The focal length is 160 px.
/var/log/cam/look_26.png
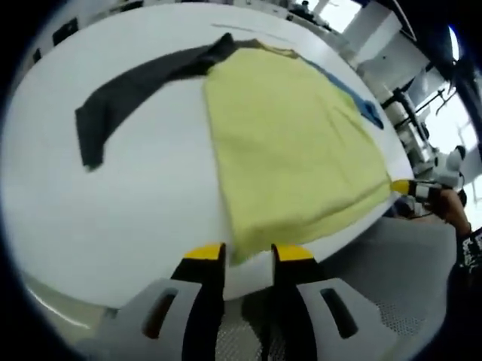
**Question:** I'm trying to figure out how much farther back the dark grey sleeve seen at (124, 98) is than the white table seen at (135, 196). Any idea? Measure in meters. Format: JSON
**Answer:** {"estimate_m": 0.023}

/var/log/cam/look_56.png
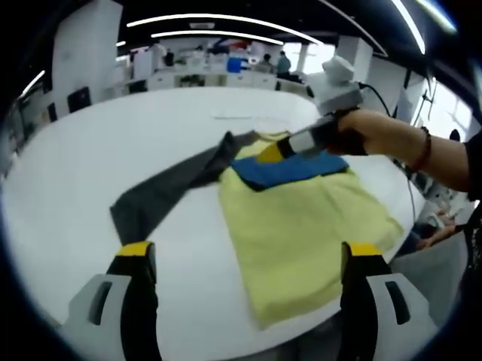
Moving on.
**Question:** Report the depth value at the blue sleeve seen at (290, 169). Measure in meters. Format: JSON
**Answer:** {"estimate_m": 0.324}

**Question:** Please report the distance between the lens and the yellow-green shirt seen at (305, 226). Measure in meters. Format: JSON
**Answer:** {"estimate_m": 0.225}

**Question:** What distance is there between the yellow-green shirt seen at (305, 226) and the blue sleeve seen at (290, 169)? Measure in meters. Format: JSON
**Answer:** {"estimate_m": 0.133}

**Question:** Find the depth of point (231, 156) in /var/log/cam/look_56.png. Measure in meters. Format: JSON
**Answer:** {"estimate_m": 0.326}

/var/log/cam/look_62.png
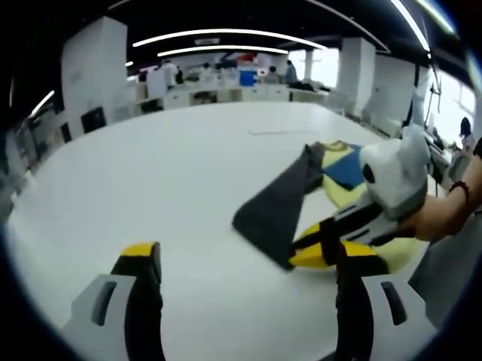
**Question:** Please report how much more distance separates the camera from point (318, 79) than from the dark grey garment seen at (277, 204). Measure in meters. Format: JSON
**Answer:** {"estimate_m": 4.110}

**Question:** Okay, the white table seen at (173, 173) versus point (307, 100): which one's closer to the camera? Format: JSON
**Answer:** {"estimate": "white table seen at (173, 173)"}

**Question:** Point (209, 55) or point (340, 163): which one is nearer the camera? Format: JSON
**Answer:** {"estimate": "point (340, 163)"}

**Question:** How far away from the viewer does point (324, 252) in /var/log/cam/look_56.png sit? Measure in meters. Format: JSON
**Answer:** {"estimate_m": 0.190}

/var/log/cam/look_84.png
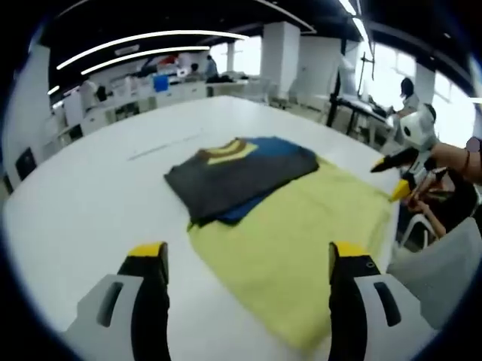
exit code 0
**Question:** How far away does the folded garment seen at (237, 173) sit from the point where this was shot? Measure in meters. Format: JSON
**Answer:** {"estimate_m": 0.312}

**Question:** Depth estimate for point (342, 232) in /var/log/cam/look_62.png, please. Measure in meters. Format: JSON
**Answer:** {"estimate_m": 0.148}

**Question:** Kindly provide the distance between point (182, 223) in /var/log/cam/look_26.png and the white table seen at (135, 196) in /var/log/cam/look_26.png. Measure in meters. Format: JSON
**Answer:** {"estimate_m": 0.049}

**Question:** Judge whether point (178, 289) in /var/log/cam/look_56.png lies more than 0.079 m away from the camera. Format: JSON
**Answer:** {"estimate": true}

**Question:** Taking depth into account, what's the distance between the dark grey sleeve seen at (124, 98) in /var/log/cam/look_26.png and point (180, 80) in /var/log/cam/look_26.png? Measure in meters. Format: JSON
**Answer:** {"estimate_m": 0.079}

